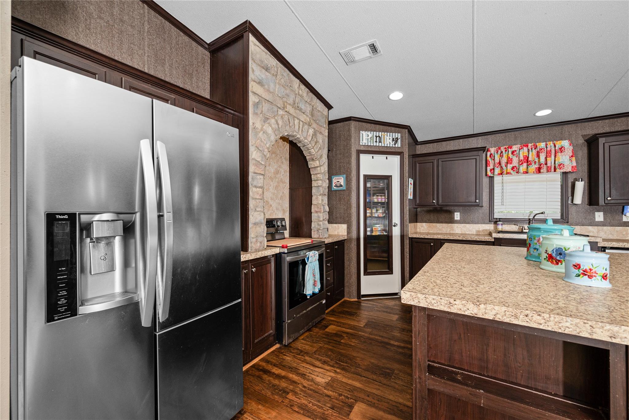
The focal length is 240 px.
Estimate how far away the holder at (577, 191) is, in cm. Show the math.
Endpoints: (580, 177), (574, 204)
Real span ~ 34.9 cm
Span in pixels = sqrt((580 - 574)**2 + (204 - 177)**2) = 28 px
Distance = focal length * real span / span in pixels = 240 * 34.9 / 28 = 299.1 cm
